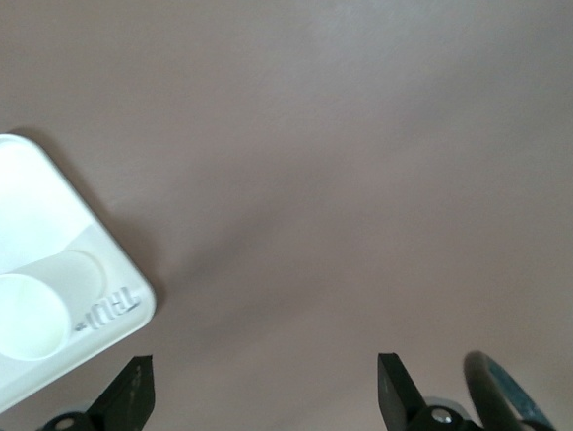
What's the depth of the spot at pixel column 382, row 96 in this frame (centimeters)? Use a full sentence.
The spot at pixel column 382, row 96 appears at a camera distance of 33.4 centimeters.
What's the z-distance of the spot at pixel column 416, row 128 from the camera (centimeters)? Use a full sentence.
Measured from the camera, the spot at pixel column 416, row 128 is 34.0 centimeters away.
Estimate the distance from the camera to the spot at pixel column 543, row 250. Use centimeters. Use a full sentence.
The z-distance from the camera to the spot at pixel column 543, row 250 is 36.7 centimeters.
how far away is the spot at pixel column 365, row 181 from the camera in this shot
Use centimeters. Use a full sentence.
In this image, the depth of the spot at pixel column 365, row 181 is roughly 35.3 centimeters.
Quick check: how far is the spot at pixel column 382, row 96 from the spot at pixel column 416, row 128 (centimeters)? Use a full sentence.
The 3D distance between the spot at pixel column 382, row 96 and the spot at pixel column 416, row 128 comes to 4.3 centimeters.
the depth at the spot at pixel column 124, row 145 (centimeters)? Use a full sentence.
The distance between the lens and the spot at pixel column 124, row 145 is 34.9 centimeters.
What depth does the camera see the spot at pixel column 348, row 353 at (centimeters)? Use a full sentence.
The camera is separated from the spot at pixel column 348, row 353 by 40.1 centimeters.
